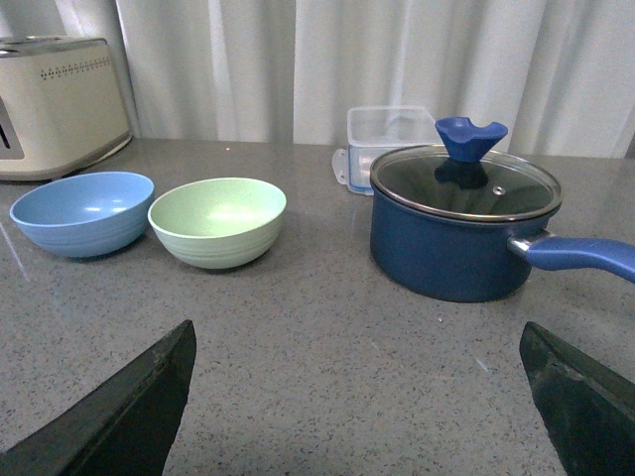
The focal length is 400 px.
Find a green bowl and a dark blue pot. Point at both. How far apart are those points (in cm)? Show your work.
Green bowl: at (216, 221), depth ≈ 44.3 cm
Dark blue pot: at (463, 223), depth ≈ 29.7 cm
Offset in the image plane ≈ 22.3 cm
Depth offset = 44.3 - 29.7 = 14.6 cm
Straight-line distance = √(offset in the image plane² + depth offset²) = √(22.3² + 14.6²) = 26.7 cm
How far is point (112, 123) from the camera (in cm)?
68.6
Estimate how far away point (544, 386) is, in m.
0.09
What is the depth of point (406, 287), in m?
0.36
